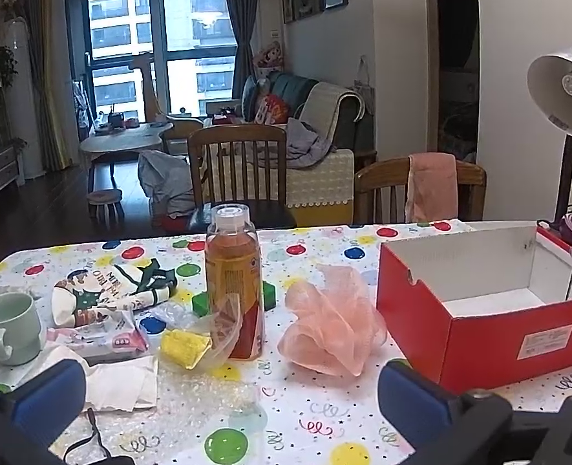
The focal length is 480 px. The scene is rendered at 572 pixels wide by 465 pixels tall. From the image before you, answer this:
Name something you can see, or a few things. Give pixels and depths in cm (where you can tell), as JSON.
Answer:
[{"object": "white crumpled cloth", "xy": [122, 381], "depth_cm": 51.9}, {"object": "printed fabric pouch", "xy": [110, 294]}, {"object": "open red box", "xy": [500, 310]}, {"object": "desk lamp", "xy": [568, 115], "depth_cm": 67.0}, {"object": "tea bottle", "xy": [234, 283], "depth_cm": 54.6}, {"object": "pink mesh bath pouf", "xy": [332, 327]}]

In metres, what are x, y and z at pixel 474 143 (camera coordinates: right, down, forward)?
(1.522, -0.719, 3.638)

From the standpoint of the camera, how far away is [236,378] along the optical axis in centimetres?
55.0

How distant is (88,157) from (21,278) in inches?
119.59

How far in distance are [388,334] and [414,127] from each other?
205.3 centimetres

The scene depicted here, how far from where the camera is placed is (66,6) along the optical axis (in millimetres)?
4565

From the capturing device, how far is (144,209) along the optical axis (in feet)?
11.622

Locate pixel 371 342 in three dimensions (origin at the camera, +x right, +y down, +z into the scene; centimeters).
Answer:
(9.5, 11.9, 51.3)

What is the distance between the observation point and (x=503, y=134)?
1.319 meters

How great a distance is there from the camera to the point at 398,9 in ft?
7.384

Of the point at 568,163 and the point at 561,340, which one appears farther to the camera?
the point at 568,163

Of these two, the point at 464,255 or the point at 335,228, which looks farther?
the point at 335,228

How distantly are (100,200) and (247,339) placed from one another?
3077 millimetres

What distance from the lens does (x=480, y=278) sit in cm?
70.1

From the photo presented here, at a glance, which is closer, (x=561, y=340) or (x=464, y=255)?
(x=561, y=340)

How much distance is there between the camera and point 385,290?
644mm

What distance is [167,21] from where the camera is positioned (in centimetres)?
488.2

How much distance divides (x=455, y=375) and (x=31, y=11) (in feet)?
17.912
